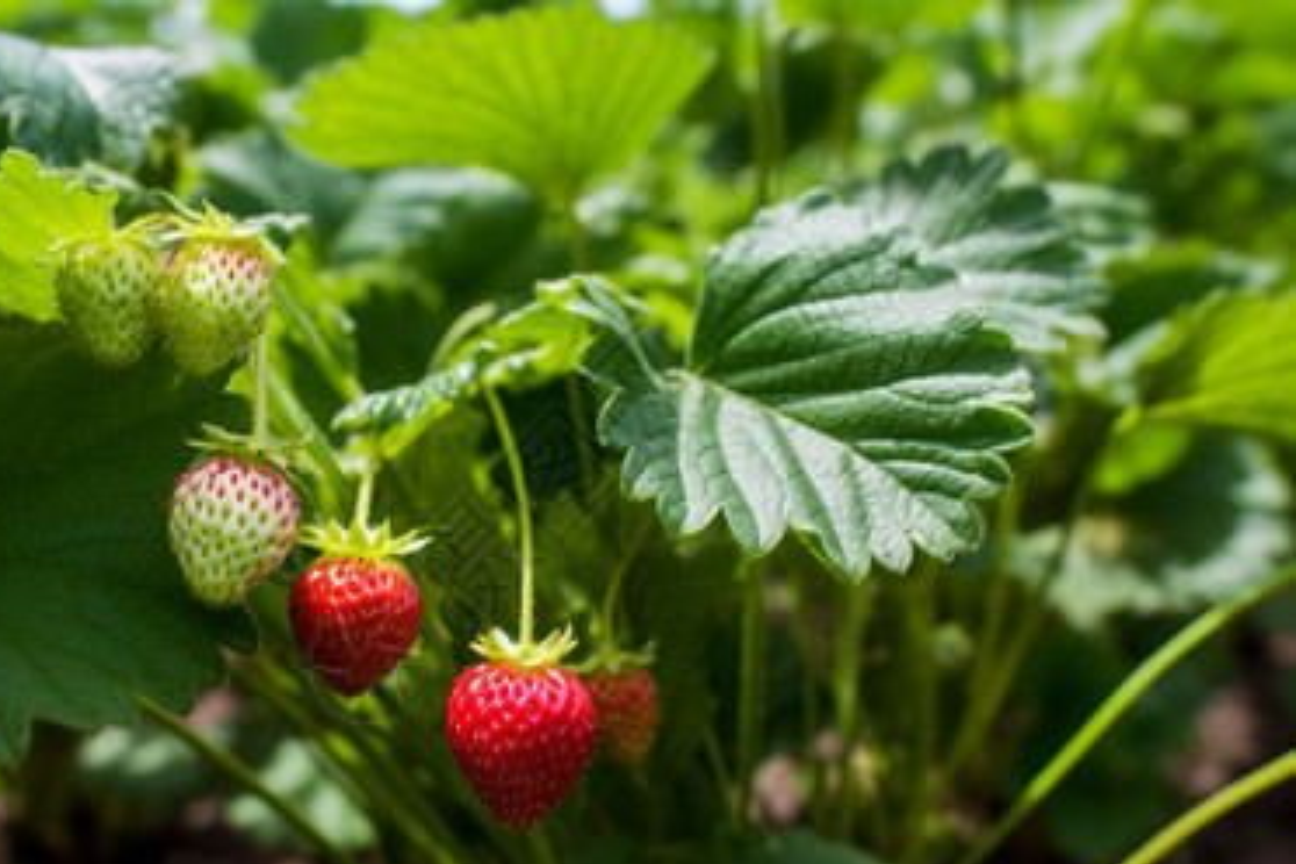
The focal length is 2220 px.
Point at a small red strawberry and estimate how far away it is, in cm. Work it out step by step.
Position in the image: (520, 726)
Endpoints: (517, 646), (524, 830)
Apparent size = sqrt((524 - 517)^2 + (830 - 646)^2) = 184 px
True size: about 2.9 cm
Depth = focal length * true size / apparent size = 2220 * 2.9 / 184 = 35.0 cm
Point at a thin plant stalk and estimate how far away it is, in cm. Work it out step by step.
Position in the image: (750, 688)
Endpoints: (743, 827), (757, 559)
Apparent size = sqrt((757 - 743)^2 + (827 - 559)^2) = 268 px
True size: about 5.3 cm
Depth = focal length * true size / apparent size = 2220 * 5.3 / 268 = 43.9 cm
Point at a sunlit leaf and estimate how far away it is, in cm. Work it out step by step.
Position in the image: (816, 395)
Endpoints: (583, 364), (1029, 423)
Apparent size = sqrt((1029 - 583)^2 + (423 - 364)^2) = 450 px
True size: about 7.4 cm
Depth = focal length * true size / apparent size = 2220 * 7.4 / 450 = 36.5 cm
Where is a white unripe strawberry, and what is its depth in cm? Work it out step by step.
Position in the image: (231, 527)
Endpoints: (207, 604), (252, 461)
Apparent size = sqrt((252 - 207)^2 + (604 - 461)^2) = 150 px
True size: about 2.3 cm
Depth = focal length * true size / apparent size = 2220 * 2.3 / 150 = 34.0 cm
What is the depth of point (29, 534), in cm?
36.5
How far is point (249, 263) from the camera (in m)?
0.344
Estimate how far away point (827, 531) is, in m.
0.348
